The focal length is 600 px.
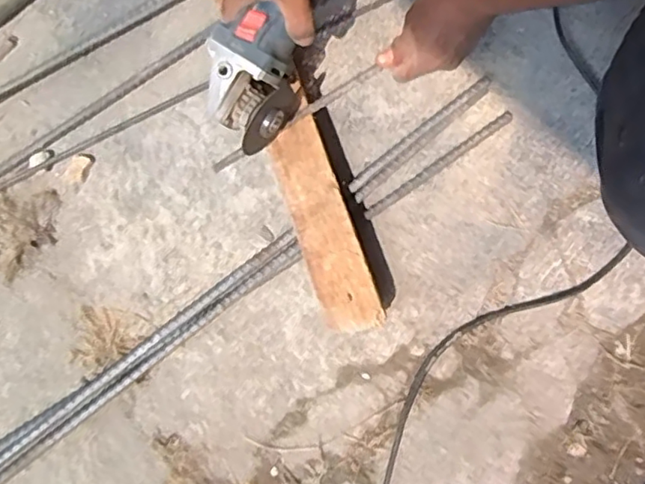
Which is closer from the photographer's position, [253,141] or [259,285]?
[253,141]

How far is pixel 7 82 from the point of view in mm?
727

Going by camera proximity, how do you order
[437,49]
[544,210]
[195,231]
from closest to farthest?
[437,49] < [544,210] < [195,231]

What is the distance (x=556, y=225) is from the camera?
61.5 centimetres

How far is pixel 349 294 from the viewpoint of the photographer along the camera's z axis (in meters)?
0.591

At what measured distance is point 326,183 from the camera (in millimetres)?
610

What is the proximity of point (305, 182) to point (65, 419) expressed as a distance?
0.334 metres

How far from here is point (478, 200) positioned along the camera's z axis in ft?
2.070

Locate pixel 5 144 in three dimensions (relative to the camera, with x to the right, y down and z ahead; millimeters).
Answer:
(-342, -113, 734)

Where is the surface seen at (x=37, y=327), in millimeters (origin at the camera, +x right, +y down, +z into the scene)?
(-290, 84, 718)

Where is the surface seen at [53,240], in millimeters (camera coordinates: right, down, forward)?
(-280, -7, 716)

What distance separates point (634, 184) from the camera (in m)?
0.308

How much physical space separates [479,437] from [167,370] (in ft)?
1.077

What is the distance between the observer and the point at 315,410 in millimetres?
649

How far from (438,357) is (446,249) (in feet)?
0.362

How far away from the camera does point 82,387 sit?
27.44 inches

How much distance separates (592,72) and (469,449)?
42.4 centimetres

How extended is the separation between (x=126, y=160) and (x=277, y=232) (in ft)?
0.615

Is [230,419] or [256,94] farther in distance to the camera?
[230,419]

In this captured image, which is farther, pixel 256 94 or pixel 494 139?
pixel 494 139

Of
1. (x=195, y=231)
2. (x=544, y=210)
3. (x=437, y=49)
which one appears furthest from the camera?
(x=195, y=231)

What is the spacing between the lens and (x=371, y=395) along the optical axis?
63.8cm
